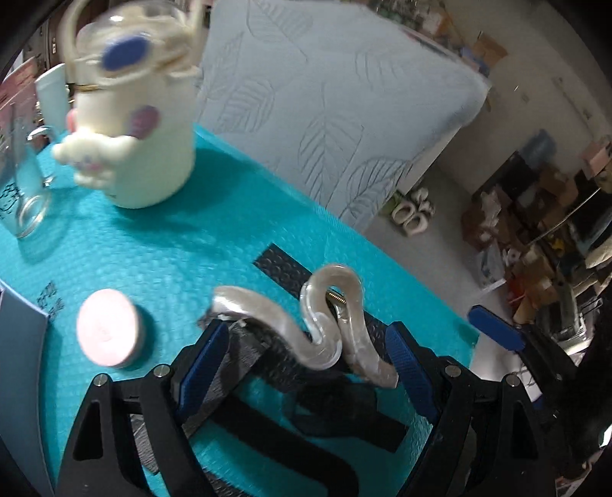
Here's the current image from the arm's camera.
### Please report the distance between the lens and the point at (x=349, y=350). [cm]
12.8

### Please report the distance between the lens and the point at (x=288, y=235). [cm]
19.2

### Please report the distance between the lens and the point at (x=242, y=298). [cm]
12.8

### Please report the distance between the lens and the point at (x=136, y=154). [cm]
10.4

